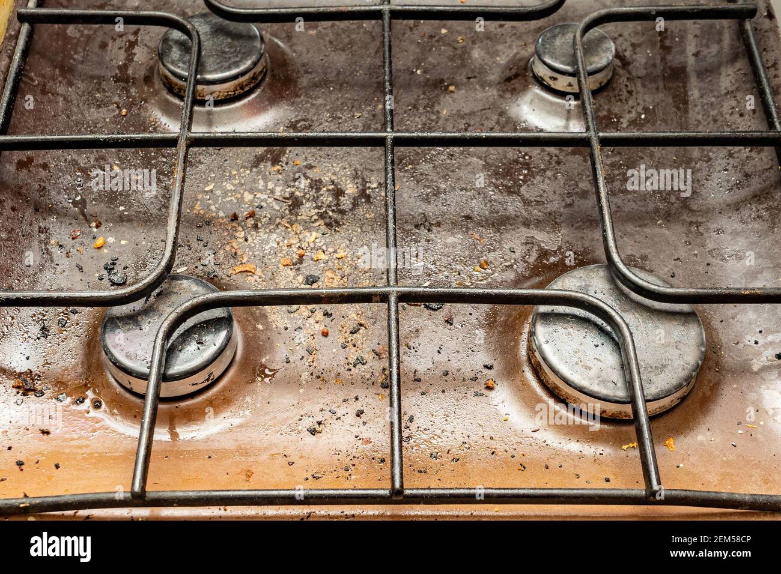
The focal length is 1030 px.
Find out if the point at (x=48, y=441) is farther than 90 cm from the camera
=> No
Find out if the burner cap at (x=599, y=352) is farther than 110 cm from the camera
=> No
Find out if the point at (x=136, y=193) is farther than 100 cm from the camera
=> No
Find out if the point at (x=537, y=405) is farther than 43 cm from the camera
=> Yes
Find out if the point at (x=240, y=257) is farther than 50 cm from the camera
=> Yes
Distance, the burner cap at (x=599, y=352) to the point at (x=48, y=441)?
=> 31.6 cm
